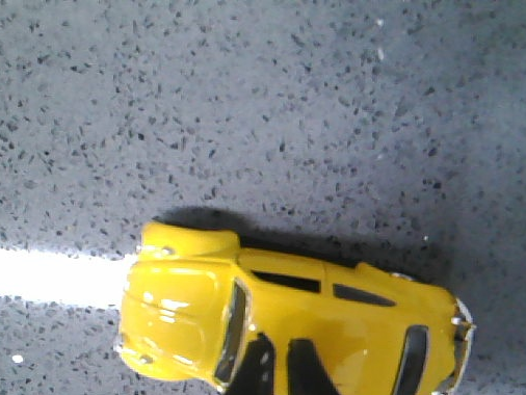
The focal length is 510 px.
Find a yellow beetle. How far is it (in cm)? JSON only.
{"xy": [390, 335], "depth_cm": 13.8}
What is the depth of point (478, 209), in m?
0.167
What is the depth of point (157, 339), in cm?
14.4
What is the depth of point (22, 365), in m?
0.173
